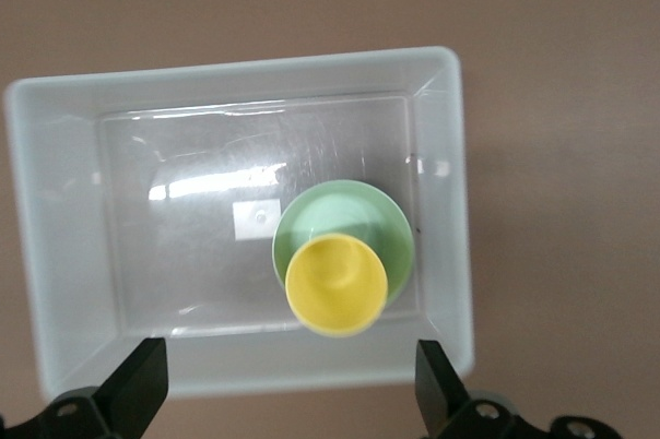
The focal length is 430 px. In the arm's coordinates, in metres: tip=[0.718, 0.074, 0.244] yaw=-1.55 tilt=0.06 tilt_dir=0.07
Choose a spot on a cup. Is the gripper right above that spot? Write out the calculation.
Cup: at (336, 285)
Where the gripper would land: (306, 277)
Error right in the picture ≈ 0.024 m
Error up in the picture ≈ -0.009 m
Picture right, in the arm's axes = (cos(yaw), sin(yaw)) = (cos(-1.55), sin(-1.55)) = (0.021, -1.000)
Picture up, in the arm's axes = (-sin(yaw), cos(yaw)) = (1.000, 0.021)
Move = error right × picture right + error up × picture up = 0.024 × (0.021, -1.000) + (-0.009) × (1.000, 0.021) = (-0.008, -0.024) m
Target = tip + move = (0.718, 0.074) + (-0.008, -0.024) = (0.710, 0.050) m
Length of the move = √((-0.008)² + (-0.024)²) = 0.025 m
Lined up (within 0.02 m)? 0.025 ≥ 0.02, so no
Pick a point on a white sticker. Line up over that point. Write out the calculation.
White sticker: at (256, 221)
Where the gripper would land: (306, 277)
Error right in the picture ≈ -0.049 m
Error up in the picture ≈ 0.042 m
Picture right, in the arm's axes = (cos(yaw), sin(yaw)) = (cos(-1.55), sin(-1.55)) = (0.021, -1.000)
Picture up, in the arm's axes = (-sin(yaw), cos(yaw)) = (1.000, 0.021)
Move = error right × picture right + error up × picture up = -0.049 × (0.021, -1.000) + 0.042 × (1.000, 0.021) = (0.041, 0.050) m
Target = tip + move = (0.718, 0.074) + (0.041, 0.050) = (0.759, 0.124) m
Length of the move = √(0.041² + 0.050²) = 0.065 m
Already lined up (within 0.02 m)? 0.065 ≥ 0.02, so no
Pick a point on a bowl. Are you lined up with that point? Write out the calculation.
Bowl: at (358, 211)
Where the gripper would land: (306, 277)
Error right in the picture ≈ 0.046 m
Error up in the picture ≈ 0.051 m
Picture right, in the arm's axes = (cos(yaw), sin(yaw)) = (cos(-1.55), sin(-1.55)) = (0.021, -1.000)
Picture up, in the arm's axes = (-sin(yaw), cos(yaw)) = (1.000, 0.021)
Move = error right × picture right + error up × picture up = 0.046 × (0.021, -1.000) + 0.051 × (1.000, 0.021) = (0.052, -0.045) m
Target = tip + move = (0.718, 0.074) + (0.052, -0.045) = (0.770, 0.029) m
Length of the move = √(0.052² + (-0.045)²) = 0.069 m
Lined up (within 0.02 m)? 0.069 ≥ 0.02, so no
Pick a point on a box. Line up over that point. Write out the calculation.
Box: at (59, 211)
Where the gripper would land: (306, 277)
Error right in the picture ≈ -0.200 m
Error up in the picture ≈ 0.057 m
Picture right, in the arm's axes = (cos(yaw), sin(yaw)) = (cos(-1.55), sin(-1.55)) = (0.021, -1.000)
Picture up, in the arm's axes = (-sin(yaw), cos(yaw)) = (1.000, 0.021)
Move = error right × picture right + error up × picture up = -0.200 × (0.021, -1.000) + 0.057 × (1.000, 0.021) = (0.053, 0.201) m
Target = tip + move = (0.718, 0.074) + (0.053, 0.201) = (0.771, 0.275) m
Length of the move = √(0.053² + 0.201²) = 0.208 m
Already lined up (within 0.02 m)? 0.208 ≥ 0.02, so no
